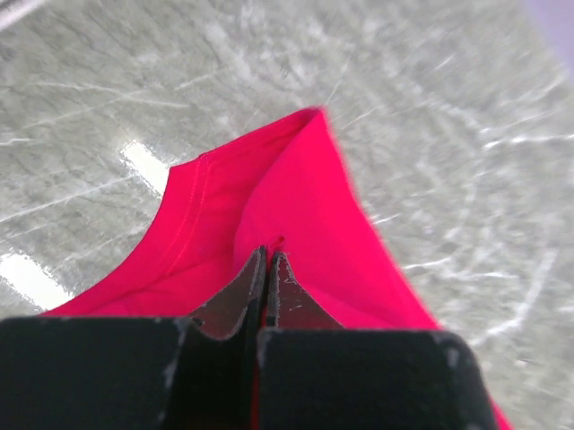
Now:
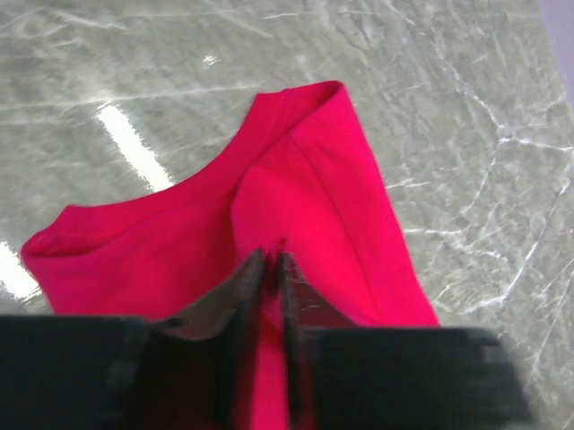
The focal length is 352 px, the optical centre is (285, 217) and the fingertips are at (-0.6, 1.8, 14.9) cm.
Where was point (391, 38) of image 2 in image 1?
[328, 70]
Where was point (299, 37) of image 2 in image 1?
[217, 98]
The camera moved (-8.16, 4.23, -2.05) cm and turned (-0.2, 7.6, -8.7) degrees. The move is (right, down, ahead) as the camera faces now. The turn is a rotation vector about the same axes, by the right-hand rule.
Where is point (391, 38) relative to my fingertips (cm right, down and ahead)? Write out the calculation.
Match in image 1: (328, 70)
Lens distortion: small
Without the rotation = (328, 70) rotated by (0.2, -7.6, 8.7) degrees = (303, 75)
Shift in x = 303 − 391 = -88 px
Pixels from centre = 303 − 285 = 18 px
Depth = (focal length × move right − pixels from centre × move ahead) / shift = (352 × (-8.16) − 18 × (-2.05)) / (-88) = (-2872.32 − (-36.9)) / (-88) = -2835.42 / (-88) = 32.2 cm
Right of the camera ≈ 9.8 cm
Down from the camera ≈ -16.5 cm
Offset = (right, down, depth) − fingertips = (9.8, -16.5, 32.2) − (-0.6, 1.8, 14.9) = (10.4, -18.3, 17.3) cm
Would closing now pinch that exact spot? no
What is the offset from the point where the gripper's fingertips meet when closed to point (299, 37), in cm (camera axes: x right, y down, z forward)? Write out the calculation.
Match in image 1: (217, 98)
Lens distortion: small
Without the rotation = (217, 98) rotated by (0.2, -7.6, 8.7) degrees = (187, 80)
Shift in x = 187 − 299 = -112 px
Pixels from centre = 187 − 285 = -98 px
Depth = (focal length × move right − pixels from centre × move ahead) / shift = (352 × (-8.16) − (-98) × (-2.05)) / (-112) = (-2872.32 − 200.9) / (-112) = -3073.22 / (-112) = 27.4 cm
Right of the camera ≈ 1.1 cm
Down from the camera ≈ -14.2 cm
Offset = (right, down, depth) − fingertips = (1.1, -14.2, 27.4) − (-0.6, 1.8, 14.9) = (1.7, -16.0, 12.5) cm
Would closing now pinch that exact spot? no
